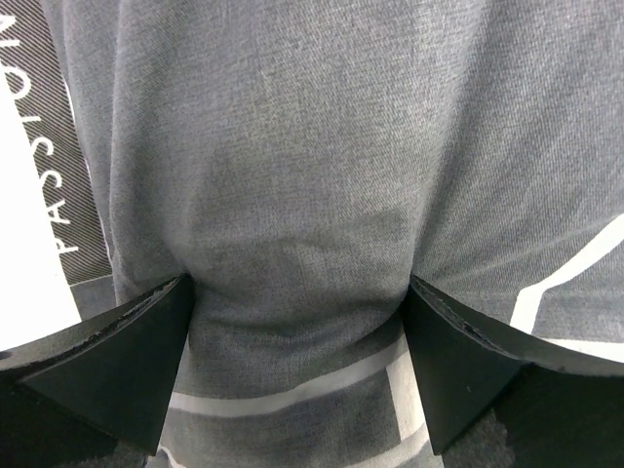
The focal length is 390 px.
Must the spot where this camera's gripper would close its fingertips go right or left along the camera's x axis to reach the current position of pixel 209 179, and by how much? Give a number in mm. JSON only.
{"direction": "left", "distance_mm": 25}

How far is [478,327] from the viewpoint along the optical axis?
0.295 ft

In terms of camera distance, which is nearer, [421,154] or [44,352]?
[44,352]

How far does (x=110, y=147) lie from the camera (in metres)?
0.117

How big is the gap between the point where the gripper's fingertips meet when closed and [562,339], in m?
0.108

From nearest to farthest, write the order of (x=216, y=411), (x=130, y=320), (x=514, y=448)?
1. (x=514, y=448)
2. (x=130, y=320)
3. (x=216, y=411)

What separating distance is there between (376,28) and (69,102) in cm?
9.7

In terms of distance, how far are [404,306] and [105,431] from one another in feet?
0.332

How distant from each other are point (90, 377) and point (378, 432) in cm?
10.1

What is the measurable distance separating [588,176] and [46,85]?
0.563ft

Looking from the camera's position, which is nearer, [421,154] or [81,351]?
[81,351]

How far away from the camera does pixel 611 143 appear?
112mm

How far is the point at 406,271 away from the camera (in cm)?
12.3

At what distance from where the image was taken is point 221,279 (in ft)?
0.391

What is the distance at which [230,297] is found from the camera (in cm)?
12.4

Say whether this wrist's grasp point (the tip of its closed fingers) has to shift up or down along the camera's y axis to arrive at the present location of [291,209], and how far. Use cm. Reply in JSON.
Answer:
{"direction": "up", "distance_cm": 2.5}

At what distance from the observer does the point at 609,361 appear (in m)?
0.069

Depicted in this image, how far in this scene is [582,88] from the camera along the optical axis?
0.344 feet

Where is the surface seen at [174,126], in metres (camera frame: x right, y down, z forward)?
(-0.040, -0.032, 0.107)

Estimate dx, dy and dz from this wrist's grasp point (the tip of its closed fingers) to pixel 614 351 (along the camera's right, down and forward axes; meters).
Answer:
(0.129, 0.030, 0.005)

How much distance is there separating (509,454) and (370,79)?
88mm

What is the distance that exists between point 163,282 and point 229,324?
3.0 cm

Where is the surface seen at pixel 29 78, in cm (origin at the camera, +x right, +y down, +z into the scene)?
(-8.9, -4.9, 11.4)

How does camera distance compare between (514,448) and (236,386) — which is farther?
(236,386)

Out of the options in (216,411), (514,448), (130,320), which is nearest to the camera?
(514,448)

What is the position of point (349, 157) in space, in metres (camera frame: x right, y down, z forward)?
(0.009, -0.022, 0.102)

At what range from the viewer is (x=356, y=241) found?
112 millimetres
